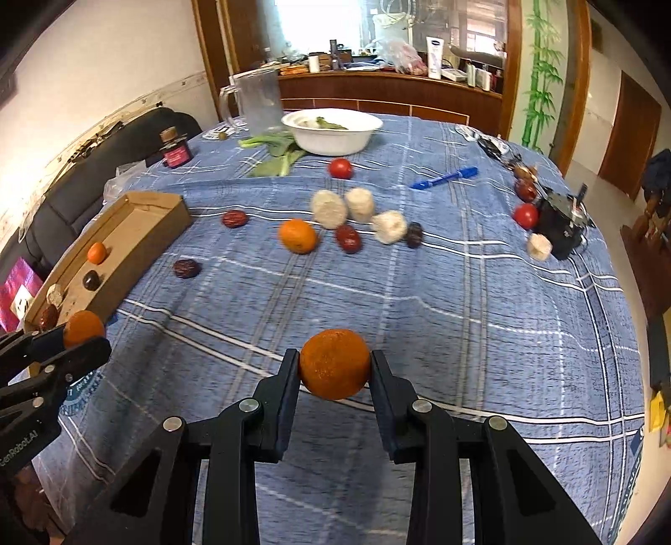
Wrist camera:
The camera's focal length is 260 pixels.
Depth reading at pixel (514, 237) in centimeters?
Answer:
22.7
Which has the larger depth value, pixel (217, 264) or pixel (264, 216)?
Answer:
pixel (264, 216)
What distance separates pixel (204, 110) from the camera in centimeters?
Answer:
122.4
When you look at this picture and think about how far things are from the camera, which would you say is nearer, pixel (165, 132) or pixel (232, 273)?
Answer:
pixel (232, 273)
How far from the camera would you say pixel (148, 127) is in centimeters?
Answer:
87.0
